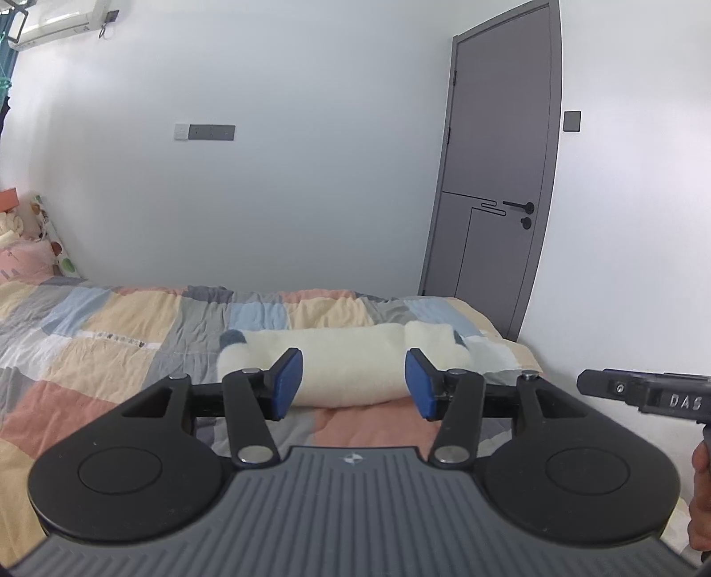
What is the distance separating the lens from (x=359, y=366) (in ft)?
1.855

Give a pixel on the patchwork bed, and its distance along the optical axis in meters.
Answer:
[111, 337], 0.616 meters

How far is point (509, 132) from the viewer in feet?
4.274

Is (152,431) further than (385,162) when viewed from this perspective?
No

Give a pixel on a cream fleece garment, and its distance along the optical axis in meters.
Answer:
(351, 364), 0.564 meters

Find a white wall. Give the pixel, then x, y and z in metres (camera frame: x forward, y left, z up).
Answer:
(266,177), at (1.822, 0.508, 0.593)

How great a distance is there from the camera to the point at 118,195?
159.2 centimetres

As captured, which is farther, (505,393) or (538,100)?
(538,100)

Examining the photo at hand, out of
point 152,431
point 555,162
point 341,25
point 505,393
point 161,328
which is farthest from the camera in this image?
point 341,25

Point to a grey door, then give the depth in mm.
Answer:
(493, 186), 1466 mm

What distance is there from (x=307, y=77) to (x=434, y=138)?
35.06 inches

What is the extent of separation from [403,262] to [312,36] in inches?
61.97

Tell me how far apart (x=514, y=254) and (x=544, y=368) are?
1.628 feet

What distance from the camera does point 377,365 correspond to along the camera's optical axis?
57.4 centimetres

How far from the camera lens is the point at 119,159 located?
1.525 meters

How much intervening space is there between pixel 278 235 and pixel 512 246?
4.238ft

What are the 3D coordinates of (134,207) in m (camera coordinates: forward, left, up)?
(1.647, 1.312, 0.435)

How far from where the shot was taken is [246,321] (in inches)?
32.37

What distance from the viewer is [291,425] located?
1.544 feet

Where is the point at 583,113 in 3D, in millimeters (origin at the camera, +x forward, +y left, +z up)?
(837, -773, 569)

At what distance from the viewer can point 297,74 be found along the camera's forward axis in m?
1.653
